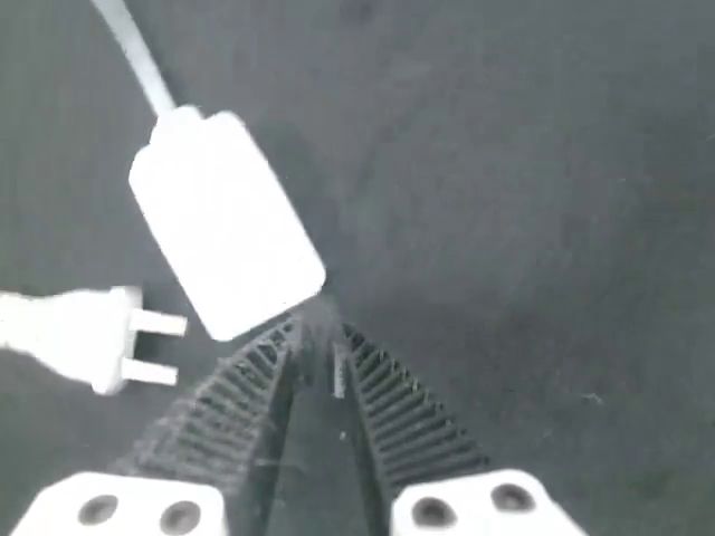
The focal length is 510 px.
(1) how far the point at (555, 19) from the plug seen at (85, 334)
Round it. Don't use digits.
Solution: Fifteen centimetres
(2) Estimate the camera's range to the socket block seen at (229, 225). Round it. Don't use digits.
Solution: Fourteen centimetres
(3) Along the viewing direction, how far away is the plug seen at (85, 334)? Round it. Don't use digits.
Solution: Thirteen centimetres
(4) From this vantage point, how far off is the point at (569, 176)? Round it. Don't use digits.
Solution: Fifteen centimetres
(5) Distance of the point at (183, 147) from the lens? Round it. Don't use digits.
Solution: Thirteen centimetres
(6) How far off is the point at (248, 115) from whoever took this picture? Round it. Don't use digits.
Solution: Fourteen centimetres
